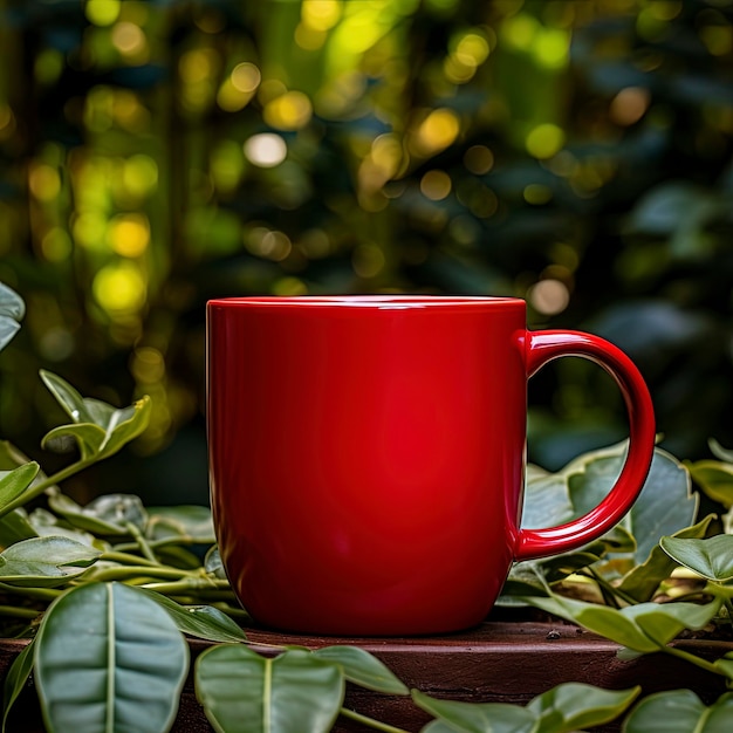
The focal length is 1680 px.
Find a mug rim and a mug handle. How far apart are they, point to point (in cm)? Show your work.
Mug rim: pixel (365, 301), depth ≈ 47.0 cm
Mug handle: pixel (636, 443), depth ≈ 46.6 cm
Gap across the image ≈ 8.5 cm
Depth gap = 47.0 − 46.6 = 0.4 cm
Straight-line distance = √(gap across the image² + depth gap²) = √(8.5² + 0.4²) = 8.5 cm
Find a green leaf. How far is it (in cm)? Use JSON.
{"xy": [630, 621], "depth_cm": 39.3}
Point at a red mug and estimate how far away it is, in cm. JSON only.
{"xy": [386, 457], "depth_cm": 44.6}
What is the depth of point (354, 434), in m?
0.445
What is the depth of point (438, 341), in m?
0.445
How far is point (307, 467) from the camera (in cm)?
44.8
